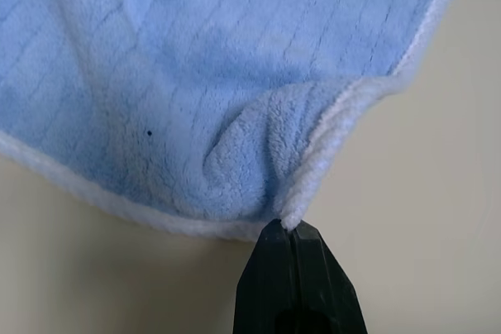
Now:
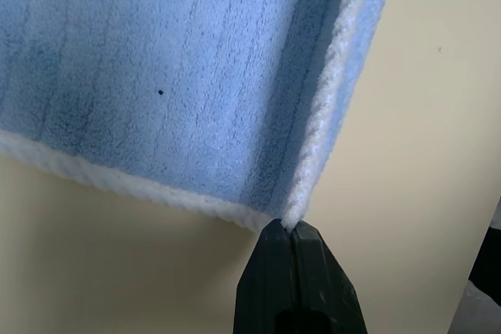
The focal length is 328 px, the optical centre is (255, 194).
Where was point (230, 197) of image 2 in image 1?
out of view
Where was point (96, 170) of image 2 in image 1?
moved
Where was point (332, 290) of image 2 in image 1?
on the gripper
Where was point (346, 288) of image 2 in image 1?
on the gripper
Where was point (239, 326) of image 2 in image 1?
on the gripper
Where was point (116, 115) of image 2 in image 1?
hidden
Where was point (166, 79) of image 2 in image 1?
hidden
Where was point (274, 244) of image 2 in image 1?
on the gripper
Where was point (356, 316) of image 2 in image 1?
on the gripper
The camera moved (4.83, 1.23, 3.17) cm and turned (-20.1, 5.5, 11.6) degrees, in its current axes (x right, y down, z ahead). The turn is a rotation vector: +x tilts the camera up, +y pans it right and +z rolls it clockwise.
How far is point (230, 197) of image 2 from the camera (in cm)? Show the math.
Same point in image 1: out of view, so can't triangulate
Depth by eye: about 12.8 cm
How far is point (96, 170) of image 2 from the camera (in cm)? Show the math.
Same point in image 1: it moved, so can't triangulate
Depth by eye: about 11.5 cm
